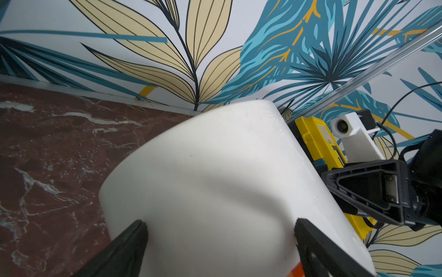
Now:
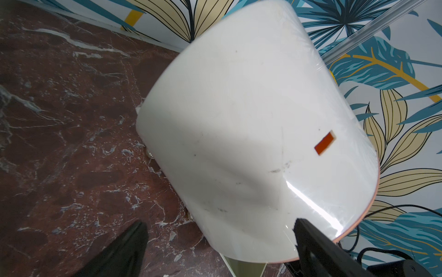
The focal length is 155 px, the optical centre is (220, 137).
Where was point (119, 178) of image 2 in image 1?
hidden
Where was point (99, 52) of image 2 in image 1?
[115, 126]
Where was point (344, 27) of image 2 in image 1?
[329, 83]
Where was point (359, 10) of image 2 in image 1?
[341, 71]
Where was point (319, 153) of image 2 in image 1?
moved
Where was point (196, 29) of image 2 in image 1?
[201, 95]
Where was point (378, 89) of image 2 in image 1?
hidden
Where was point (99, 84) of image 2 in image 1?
[113, 156]
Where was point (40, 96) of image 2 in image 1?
[59, 178]
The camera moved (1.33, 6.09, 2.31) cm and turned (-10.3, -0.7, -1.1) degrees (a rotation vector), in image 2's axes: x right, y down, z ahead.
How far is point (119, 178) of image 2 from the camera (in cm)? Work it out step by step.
Same point in image 1: hidden, so can't triangulate
Depth ~ 23.4 cm
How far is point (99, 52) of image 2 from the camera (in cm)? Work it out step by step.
Same point in image 1: (115, 126)
Lens distortion: small, but non-square pixels can throw off triangulation
Depth ~ 27.1 cm
